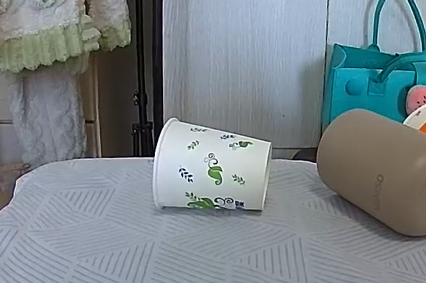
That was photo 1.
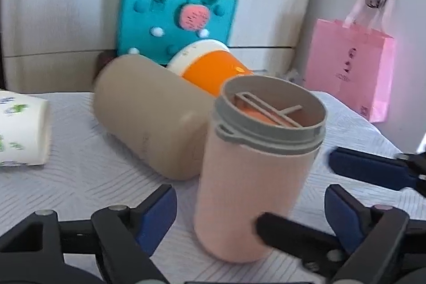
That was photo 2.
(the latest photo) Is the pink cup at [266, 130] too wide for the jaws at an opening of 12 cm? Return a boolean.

false

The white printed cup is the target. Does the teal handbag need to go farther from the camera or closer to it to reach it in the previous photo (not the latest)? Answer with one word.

closer

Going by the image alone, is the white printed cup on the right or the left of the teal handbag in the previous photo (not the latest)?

left

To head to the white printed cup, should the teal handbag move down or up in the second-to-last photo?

down

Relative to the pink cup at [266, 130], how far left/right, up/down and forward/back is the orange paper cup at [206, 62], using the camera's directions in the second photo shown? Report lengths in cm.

4.7 cm left, then 5.6 cm up, then 16.0 cm forward

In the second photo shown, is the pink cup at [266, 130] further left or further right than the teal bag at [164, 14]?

right

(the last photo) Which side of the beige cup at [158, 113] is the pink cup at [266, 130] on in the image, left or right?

right

